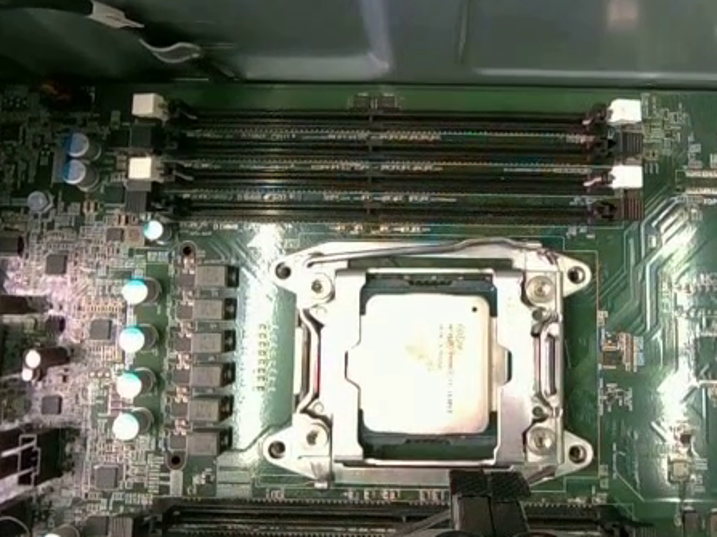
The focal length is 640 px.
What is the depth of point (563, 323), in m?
0.202
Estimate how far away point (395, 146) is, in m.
0.206
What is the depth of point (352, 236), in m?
0.206
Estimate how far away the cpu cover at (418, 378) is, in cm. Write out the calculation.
True size ≈ 6.9 cm
Edges: (416, 245), (420, 466)
Apparent size = √((420 − 416)² + (466 − 245)²) = 221 px
Distance = focal length × true size / apparent size = 640 × 6.9 / 221 = 20.0 cm
